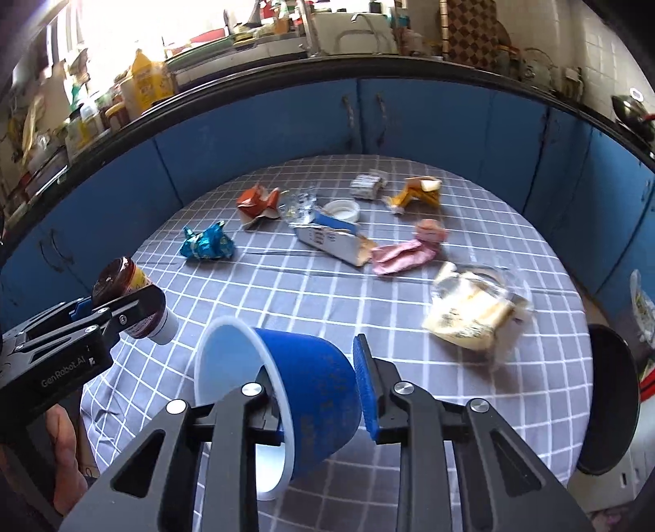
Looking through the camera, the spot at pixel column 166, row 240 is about 31.5 centimeters away.
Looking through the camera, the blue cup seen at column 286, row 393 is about 7.3 centimeters away.
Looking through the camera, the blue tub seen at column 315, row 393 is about 8.2 centimeters away.
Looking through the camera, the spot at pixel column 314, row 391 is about 8.2 centimeters away.
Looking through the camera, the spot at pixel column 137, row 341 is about 20.1 centimeters away.
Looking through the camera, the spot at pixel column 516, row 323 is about 12.2 centimeters away.
